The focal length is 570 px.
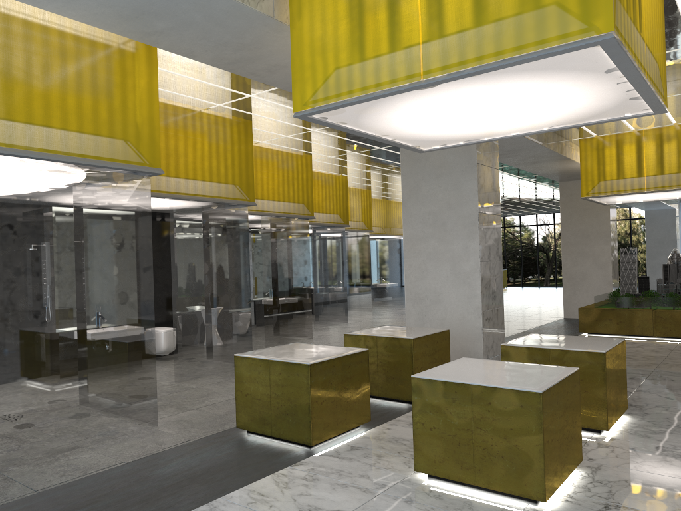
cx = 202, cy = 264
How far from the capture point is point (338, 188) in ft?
73.2

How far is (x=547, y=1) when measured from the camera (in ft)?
15.6

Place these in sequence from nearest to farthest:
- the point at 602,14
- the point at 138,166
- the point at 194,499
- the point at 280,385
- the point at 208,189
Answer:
the point at 602,14 → the point at 194,499 → the point at 280,385 → the point at 138,166 → the point at 208,189

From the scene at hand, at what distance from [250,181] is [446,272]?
4.82 meters

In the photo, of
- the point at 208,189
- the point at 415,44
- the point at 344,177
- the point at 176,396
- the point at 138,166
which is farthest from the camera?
the point at 344,177

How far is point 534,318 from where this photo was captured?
22.5m

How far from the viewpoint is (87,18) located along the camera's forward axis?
6662 millimetres

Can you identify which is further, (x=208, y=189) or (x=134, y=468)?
(x=208, y=189)

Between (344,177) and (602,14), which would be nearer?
(602,14)

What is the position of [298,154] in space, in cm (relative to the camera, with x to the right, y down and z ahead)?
(303, -344, 1776)

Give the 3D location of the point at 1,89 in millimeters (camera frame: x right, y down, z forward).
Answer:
(-2441, -2127, 6917)

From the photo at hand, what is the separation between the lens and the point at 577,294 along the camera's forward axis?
2205 centimetres

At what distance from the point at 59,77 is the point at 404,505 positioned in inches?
255

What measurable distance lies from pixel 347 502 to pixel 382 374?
4.34 m

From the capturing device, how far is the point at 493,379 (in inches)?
234

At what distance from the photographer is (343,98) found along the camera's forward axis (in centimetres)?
613

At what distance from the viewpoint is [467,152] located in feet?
38.2

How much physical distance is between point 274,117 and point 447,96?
7.66 metres

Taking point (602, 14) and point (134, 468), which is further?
point (134, 468)

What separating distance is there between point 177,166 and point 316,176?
10602 mm

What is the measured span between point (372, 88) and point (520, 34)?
4.61 ft

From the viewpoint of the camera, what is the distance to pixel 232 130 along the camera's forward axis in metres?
13.2

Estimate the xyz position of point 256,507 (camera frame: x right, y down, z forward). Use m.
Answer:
(0.53, 2.43, 5.67)
